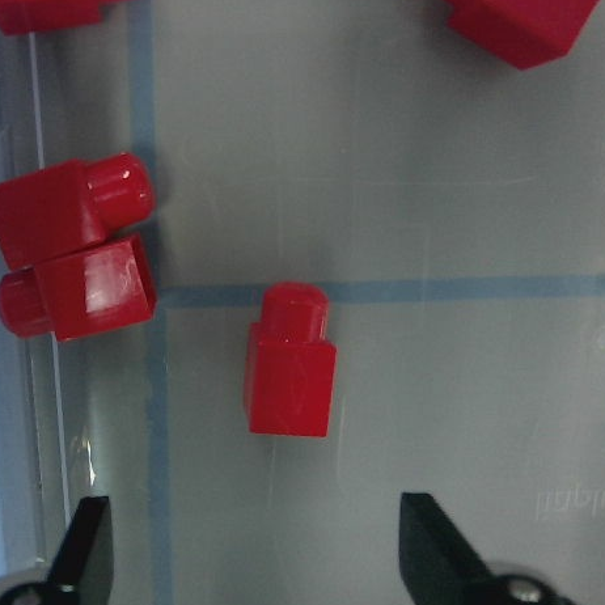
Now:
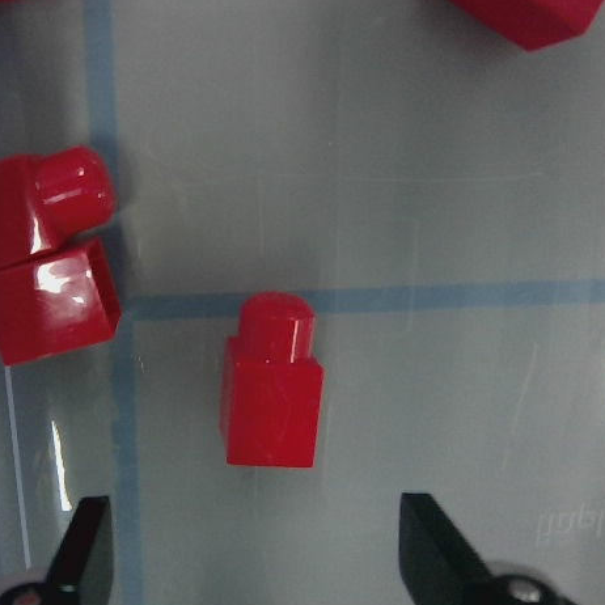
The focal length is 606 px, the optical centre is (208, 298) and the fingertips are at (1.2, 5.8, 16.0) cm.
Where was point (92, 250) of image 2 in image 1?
[134, 242]
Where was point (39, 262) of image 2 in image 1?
[89, 252]
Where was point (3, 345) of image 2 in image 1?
[55, 323]
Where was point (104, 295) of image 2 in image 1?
[143, 281]
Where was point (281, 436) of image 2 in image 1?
[298, 408]
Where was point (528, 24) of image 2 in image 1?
[519, 46]
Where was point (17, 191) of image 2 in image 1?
[71, 191]
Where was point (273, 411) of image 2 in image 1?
[291, 386]
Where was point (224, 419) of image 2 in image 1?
[247, 394]
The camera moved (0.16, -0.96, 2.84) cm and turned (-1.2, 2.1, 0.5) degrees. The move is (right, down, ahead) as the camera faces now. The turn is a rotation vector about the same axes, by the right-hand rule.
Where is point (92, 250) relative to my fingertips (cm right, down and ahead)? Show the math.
Match in image 1: (134, 242)
Lens distortion: small
Corrected for the turn = (134, 242) rotated by (1.2, -2.1, -0.5) degrees = (111, 230)
Shift in y = 230 - 250 = -20 px
Pixels from centre = 230 - 298 = -68 px
Depth = (focal length * move down - pixels from centre * move ahead) / shift = (606 * (-0.96) - (-68) * 2.84) / (-20) = (-581.76 - (-193.12)) / (-20) = -388.64 / (-20) = 19.4 cm
Right of the camera = (x - centre x) * depth / focal length = (92 - 208) * 19.4 / 606 = -3.7 cm
Down from the camera = (y - centre y) * depth / focal length = (250 - 298) * 19.4 / 606 = -1.5 cm
From the fingertips = (right, down, depth) - fingertips = (-3.7, -1.5, 19.4) - (1.2, 5.8, 16.0) = (-4.9, -7.3, 3.4) cm
Is that point where the fingertips would close? no
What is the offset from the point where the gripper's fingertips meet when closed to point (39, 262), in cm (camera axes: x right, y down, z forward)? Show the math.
Match in image 1: (89, 252)
Lens distortion: small
Corrected for the turn = (89, 252) rotated by (1.2, -2.1, -0.5) degrees = (65, 240)
Shift in x = 65 - 39 = 26 px
Pixels from centre = 65 - 208 = -143 px
Depth = (focal length * move right - pixels from centre * move ahead) / shift = (606 * 0.16 - (-143) * 2.84) / 26 = (96.96 - (-406.12)) / 26 = 503.08 / 26 = 19.3 cm
Right of the camera = (x - centre x) * depth / focal length = (39 - 208) * 19.3 / 606 = -5.4 cm
Down from the camera = (y - centre y) * depth / focal length = (262 - 298) * 19.3 / 606 = -1.1 cm
From the fingertips = (right, down, depth) - fingertips = (-5.4, -1.1, 19.3) - (1.2, 5.8, 16.0) = (-6.6, -6.9, 3.3) cm
Is that point where the fingertips would close? no
